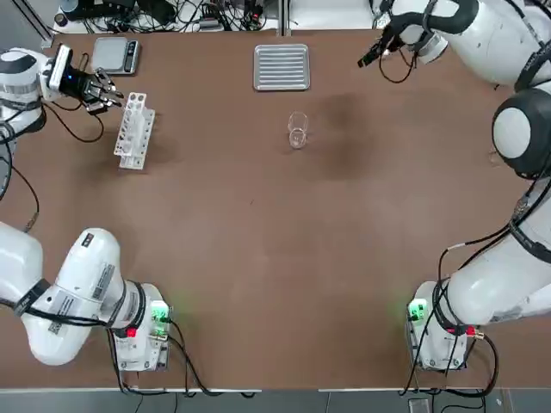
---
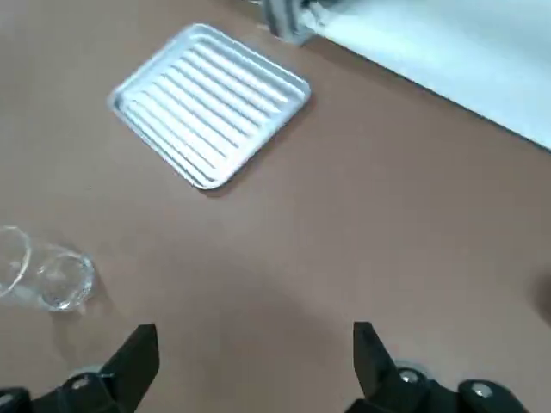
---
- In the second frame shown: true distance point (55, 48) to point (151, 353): 27 in
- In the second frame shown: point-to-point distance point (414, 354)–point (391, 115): 11 in
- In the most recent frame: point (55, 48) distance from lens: 24 in
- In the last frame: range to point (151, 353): 5 in
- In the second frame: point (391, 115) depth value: 16 in
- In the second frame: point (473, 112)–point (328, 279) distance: 10 in
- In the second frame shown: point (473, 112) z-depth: 15 in
